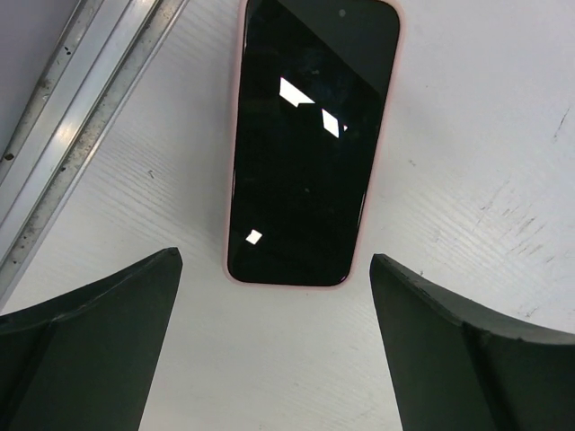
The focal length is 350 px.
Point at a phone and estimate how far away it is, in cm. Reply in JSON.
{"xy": [316, 58], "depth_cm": 16.5}
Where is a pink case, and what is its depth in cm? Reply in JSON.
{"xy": [236, 72], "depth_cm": 16.7}
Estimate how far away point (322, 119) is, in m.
0.175
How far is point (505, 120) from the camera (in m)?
0.194
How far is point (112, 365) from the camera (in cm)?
9.5
